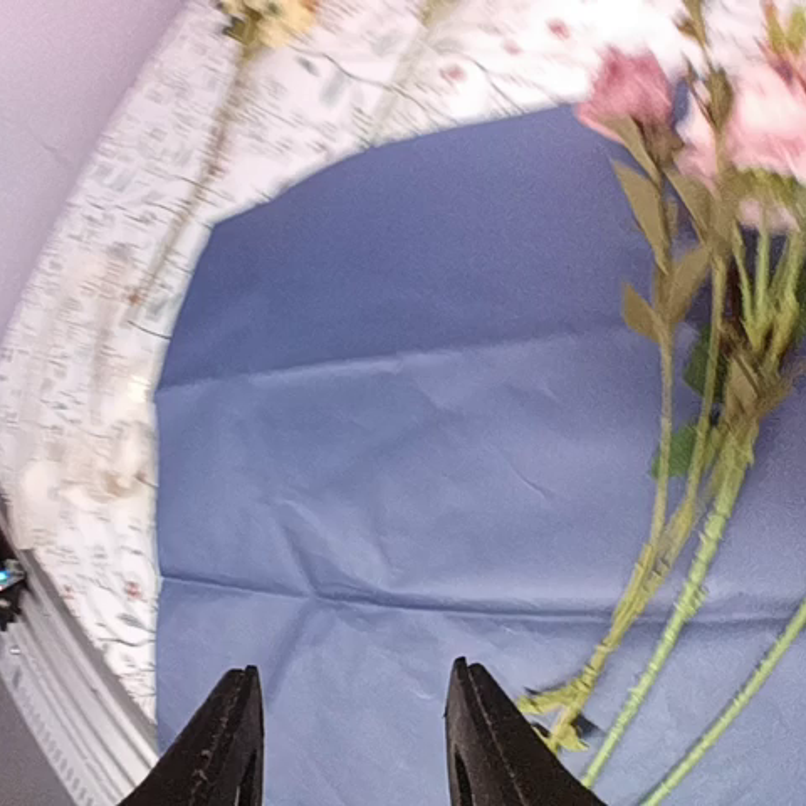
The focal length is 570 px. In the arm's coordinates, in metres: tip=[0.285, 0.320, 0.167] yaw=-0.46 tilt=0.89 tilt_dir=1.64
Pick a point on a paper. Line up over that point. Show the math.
Paper: at (444, 418)
Spot straight below the gripper: (549, 612)
Offset right in the image: about -0.041 m
Offset up in the image: about 0.089 m
Image right, in the arm's axes = (cos(yaw), sin(yaw)) = (cos(-0.46), sin(-0.46)) = (0.896, -0.444)
Image up, in the arm's axes = (-sin(yaw), cos(yaw)) = (0.444, 0.896)
Move = offset right * image right + offset up * image up = -0.041 * (0.896, -0.444) + 0.089 * (0.444, 0.896) = (0.003, 0.098) m
Target = tip + move = (0.285, 0.320) + (0.003, 0.098) = (0.288, 0.418) m
Distance to move = sqrt(0.003^2 + 0.098^2) = 0.098 m
Lined up before moving (within 0.02 m)? 0.098 >= 0.02, so no
